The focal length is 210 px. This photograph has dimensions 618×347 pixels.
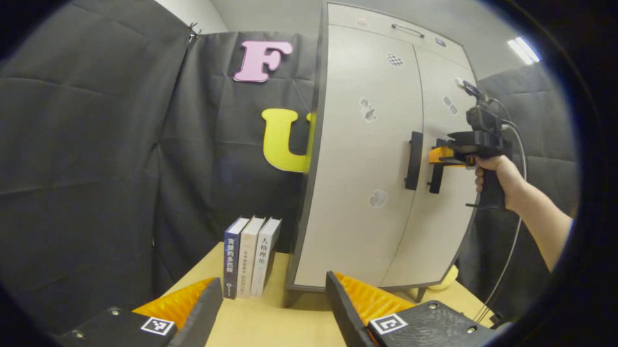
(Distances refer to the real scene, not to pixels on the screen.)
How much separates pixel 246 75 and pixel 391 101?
2.857ft

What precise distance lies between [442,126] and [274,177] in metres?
0.769

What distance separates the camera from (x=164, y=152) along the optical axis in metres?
0.859

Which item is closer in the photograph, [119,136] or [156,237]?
[119,136]

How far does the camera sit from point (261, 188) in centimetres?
97.7

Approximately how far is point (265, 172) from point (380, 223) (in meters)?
0.656

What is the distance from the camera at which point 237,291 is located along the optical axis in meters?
0.503

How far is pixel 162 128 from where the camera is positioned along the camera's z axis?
85.4 cm

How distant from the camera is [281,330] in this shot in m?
0.400

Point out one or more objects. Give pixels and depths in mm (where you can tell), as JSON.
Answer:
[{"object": "shoe cabinet", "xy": [369, 157], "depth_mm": 463}, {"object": "worktop", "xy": [260, 342]}]

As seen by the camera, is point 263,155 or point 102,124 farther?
point 263,155

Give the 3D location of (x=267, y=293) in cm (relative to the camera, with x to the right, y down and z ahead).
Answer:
(-12.3, 45.9, 57.1)

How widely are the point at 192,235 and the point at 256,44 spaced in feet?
4.385

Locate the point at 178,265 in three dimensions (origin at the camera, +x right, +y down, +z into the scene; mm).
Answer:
(-740, 624, 908)

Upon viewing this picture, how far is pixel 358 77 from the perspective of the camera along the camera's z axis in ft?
1.469

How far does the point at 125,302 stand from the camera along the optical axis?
46.9 centimetres

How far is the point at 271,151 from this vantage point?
975mm

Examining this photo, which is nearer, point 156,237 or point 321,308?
point 321,308
